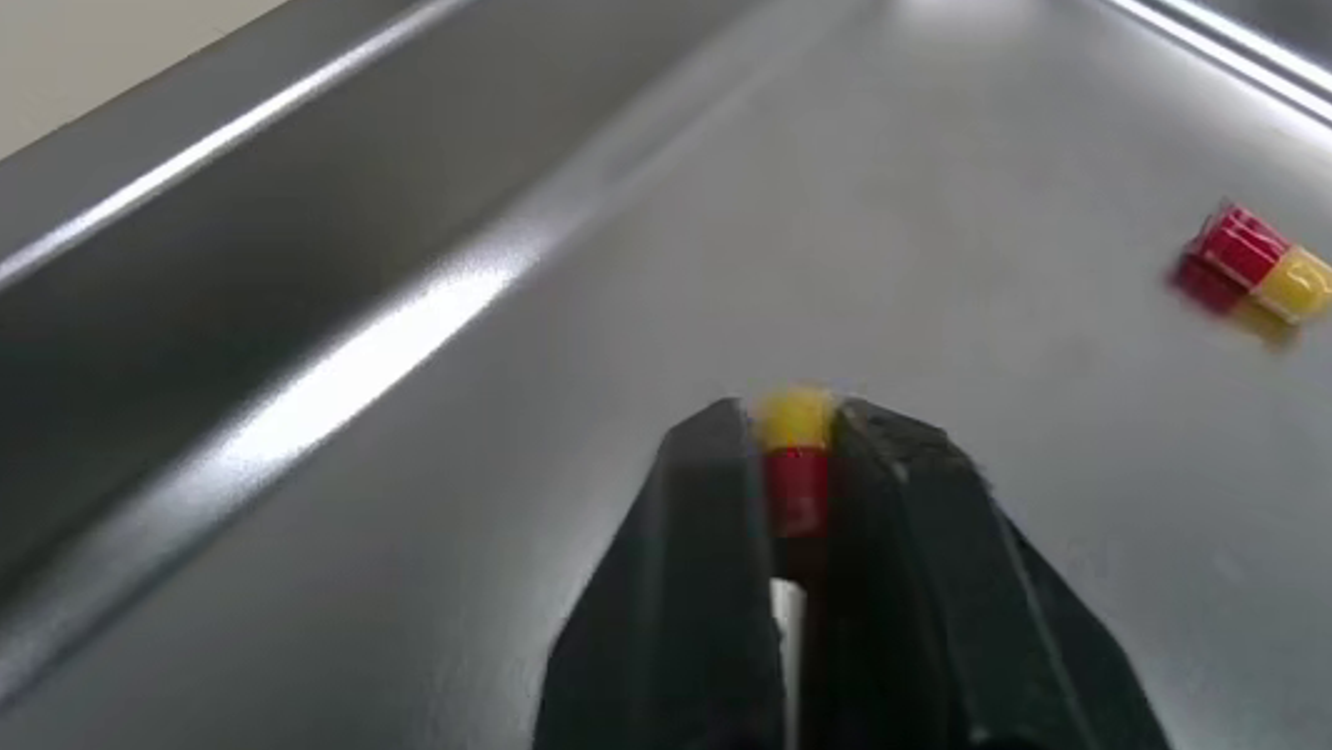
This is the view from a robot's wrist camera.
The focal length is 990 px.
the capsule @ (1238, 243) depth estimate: 121 mm
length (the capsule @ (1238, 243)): 17 mm
